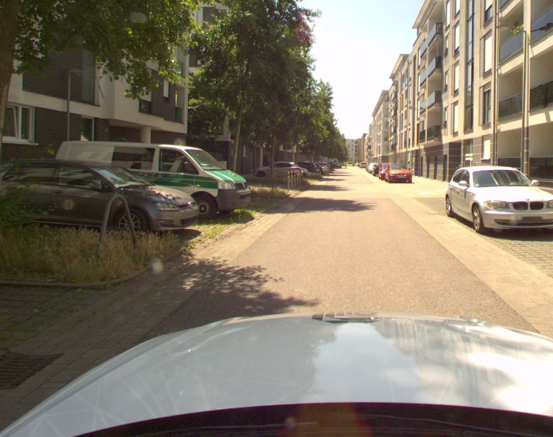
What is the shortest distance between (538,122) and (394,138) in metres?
53.0

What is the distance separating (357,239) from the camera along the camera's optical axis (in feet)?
25.8

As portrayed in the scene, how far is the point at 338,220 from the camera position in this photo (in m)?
10.3

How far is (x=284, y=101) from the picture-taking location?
18322 mm

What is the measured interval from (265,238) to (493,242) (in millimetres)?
4401

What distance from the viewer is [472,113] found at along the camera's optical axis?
2407 cm

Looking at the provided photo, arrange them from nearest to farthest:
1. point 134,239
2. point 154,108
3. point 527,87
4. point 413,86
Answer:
point 134,239
point 527,87
point 154,108
point 413,86

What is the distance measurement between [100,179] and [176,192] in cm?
143

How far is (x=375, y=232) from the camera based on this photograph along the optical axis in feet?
27.6

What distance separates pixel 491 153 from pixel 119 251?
62.8ft

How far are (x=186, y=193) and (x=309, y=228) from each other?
9.27 feet

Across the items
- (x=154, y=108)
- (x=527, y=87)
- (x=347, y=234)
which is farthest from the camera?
(x=154, y=108)

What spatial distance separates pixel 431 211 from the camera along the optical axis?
12.0 metres

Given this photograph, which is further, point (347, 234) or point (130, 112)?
point (130, 112)

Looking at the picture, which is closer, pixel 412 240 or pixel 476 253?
pixel 476 253

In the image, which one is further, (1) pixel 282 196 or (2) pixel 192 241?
(1) pixel 282 196

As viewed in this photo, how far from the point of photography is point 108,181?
8.31 meters

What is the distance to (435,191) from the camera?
64.4ft

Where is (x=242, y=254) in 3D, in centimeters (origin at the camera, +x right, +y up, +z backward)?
(-50, -57, -702)

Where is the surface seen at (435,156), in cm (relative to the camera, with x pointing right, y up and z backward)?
(1419, 529, -3341)

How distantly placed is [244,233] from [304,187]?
16.0 m

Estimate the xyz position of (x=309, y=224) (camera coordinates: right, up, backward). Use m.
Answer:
(0.88, -0.14, -9.99)

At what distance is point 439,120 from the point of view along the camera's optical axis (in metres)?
33.5
